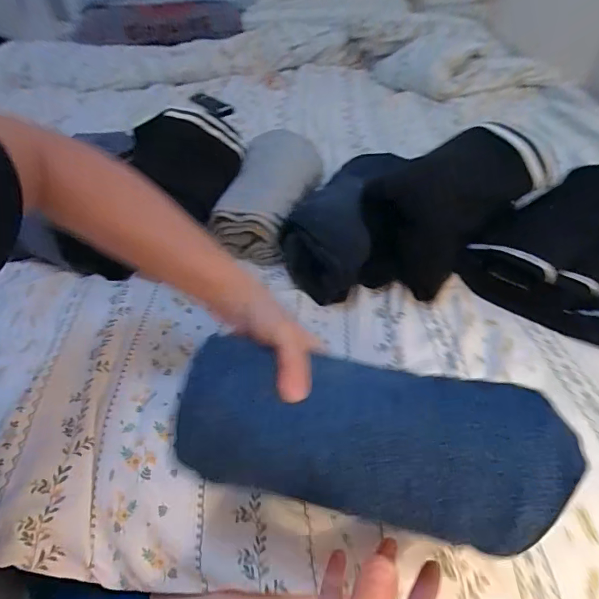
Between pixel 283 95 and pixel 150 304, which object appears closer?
pixel 150 304

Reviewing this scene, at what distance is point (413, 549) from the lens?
1.067 ft

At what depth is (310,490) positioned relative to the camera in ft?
0.857

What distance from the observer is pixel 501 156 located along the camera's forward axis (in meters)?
0.497

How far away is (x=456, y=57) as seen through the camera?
3.144 feet

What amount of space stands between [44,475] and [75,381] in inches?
3.88

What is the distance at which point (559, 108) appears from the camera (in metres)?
0.843

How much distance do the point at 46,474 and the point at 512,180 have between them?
1.949 feet

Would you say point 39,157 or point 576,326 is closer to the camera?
point 39,157

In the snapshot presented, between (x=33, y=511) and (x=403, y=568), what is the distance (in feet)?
0.992

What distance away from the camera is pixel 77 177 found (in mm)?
344

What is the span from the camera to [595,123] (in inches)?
30.45

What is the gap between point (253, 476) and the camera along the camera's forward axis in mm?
268

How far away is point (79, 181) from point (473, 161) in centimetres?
41.5

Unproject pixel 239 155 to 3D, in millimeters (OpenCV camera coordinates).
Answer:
(-96, -231, 660)

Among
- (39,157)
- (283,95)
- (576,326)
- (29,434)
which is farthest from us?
(283,95)

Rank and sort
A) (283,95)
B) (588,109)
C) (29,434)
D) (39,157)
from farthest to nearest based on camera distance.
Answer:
(283,95) > (588,109) > (29,434) > (39,157)

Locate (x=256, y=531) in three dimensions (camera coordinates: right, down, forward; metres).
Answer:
(-0.035, 0.189, 0.336)

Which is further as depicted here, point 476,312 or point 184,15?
point 184,15

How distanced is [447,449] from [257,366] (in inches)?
5.29

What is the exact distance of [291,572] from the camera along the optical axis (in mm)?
320

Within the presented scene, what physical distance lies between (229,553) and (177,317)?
0.888ft

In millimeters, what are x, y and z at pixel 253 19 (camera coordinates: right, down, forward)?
(-181, -1095, 1611)
